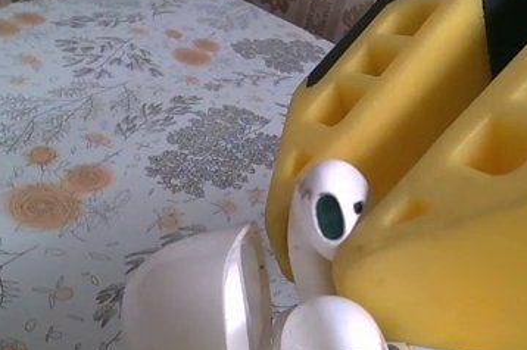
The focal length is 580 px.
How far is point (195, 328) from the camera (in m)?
0.061
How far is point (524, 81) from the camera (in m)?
0.081
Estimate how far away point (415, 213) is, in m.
0.077
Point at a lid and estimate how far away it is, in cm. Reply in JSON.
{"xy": [196, 305], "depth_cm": 6.2}
